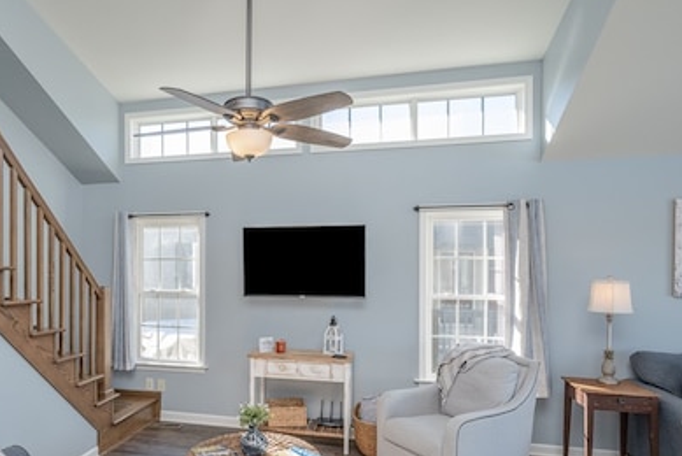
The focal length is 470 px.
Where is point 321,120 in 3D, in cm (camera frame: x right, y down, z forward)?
(-23, -100, 455)

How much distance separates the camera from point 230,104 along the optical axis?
2474 millimetres

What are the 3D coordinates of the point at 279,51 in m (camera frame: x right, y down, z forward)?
(-0.54, -1.43, 3.95)

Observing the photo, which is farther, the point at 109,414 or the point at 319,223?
the point at 319,223

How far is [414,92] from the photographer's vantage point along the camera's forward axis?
14.7ft

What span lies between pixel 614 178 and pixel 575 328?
1.25 meters

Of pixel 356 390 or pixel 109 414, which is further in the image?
pixel 356 390

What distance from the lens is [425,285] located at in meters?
4.29

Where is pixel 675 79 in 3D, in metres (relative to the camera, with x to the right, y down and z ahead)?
(2.09, -0.92, 3.51)

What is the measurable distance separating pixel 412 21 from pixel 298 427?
3392 millimetres

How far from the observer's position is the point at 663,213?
418cm

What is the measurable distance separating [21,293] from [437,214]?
3773 millimetres

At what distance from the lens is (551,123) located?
13.3 feet

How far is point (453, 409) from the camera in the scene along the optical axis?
11.6 feet

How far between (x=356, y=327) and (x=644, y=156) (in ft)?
8.69

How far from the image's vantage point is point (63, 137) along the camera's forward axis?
13.2 feet

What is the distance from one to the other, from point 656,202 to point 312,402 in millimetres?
3267

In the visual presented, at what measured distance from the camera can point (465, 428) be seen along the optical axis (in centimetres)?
296

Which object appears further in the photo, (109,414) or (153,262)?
(153,262)

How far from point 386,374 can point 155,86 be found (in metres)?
3.51

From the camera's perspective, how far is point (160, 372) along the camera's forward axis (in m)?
4.41
